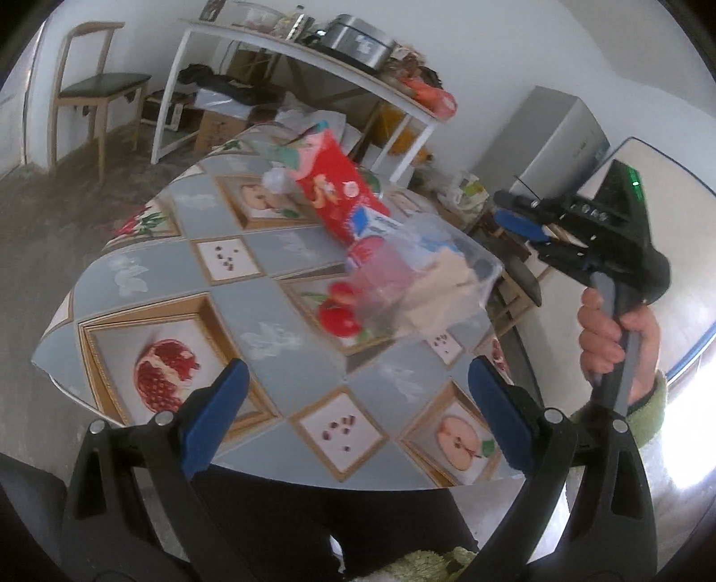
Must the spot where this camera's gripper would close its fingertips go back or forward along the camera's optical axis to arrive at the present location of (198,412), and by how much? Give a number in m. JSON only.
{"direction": "back", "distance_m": 0.060}

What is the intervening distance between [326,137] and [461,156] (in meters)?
2.22

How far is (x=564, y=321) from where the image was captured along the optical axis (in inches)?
53.00

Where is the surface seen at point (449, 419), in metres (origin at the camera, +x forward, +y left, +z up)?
(0.276, -0.102, -0.153)

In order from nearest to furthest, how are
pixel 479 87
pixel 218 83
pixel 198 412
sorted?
pixel 198 412
pixel 218 83
pixel 479 87

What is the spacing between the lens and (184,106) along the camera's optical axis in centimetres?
112.2

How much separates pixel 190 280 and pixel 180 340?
66 mm

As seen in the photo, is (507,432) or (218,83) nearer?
(507,432)

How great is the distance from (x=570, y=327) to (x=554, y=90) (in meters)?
1.86

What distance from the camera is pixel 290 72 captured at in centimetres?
151.9

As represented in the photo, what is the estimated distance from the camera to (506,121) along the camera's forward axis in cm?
186.4

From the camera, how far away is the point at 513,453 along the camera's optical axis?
0.07 metres

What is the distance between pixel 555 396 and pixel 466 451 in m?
1.49

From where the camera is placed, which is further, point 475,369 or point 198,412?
point 475,369

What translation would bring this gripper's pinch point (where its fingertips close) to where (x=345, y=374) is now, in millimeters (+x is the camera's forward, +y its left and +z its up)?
(123, 14, -51)

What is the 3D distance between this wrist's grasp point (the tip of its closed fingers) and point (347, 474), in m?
0.13

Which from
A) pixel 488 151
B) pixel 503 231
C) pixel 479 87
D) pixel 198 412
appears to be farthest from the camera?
pixel 488 151

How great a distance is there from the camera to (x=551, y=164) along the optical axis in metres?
1.54

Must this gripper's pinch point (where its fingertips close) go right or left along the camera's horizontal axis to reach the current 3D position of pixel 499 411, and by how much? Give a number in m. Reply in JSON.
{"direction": "right", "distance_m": 0.051}

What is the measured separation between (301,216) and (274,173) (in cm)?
7.9

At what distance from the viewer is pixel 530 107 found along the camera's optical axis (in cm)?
161.9

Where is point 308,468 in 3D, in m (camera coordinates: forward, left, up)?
(0.173, 0.039, -0.140)

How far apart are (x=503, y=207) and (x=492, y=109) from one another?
7.809 ft

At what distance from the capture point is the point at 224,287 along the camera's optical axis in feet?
0.80

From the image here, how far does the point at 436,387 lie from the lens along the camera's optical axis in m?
0.30

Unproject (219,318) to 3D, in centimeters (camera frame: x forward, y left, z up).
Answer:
(22.1, 12.5, -2.9)

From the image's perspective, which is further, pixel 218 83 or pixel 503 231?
pixel 503 231
